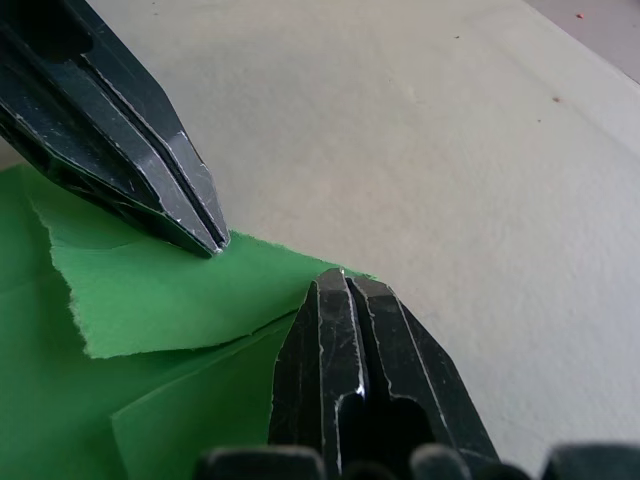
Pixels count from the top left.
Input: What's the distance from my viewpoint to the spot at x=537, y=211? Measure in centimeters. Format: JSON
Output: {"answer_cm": 13.4}
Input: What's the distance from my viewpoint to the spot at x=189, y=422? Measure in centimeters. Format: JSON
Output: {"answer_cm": 8.1}
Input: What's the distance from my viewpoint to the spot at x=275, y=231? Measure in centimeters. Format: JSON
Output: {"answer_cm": 11.4}
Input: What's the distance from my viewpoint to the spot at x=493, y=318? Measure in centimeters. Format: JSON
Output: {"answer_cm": 10.8}
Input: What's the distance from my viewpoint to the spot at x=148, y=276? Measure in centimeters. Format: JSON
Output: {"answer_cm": 9.7}
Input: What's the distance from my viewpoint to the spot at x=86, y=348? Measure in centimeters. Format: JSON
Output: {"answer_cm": 8.5}
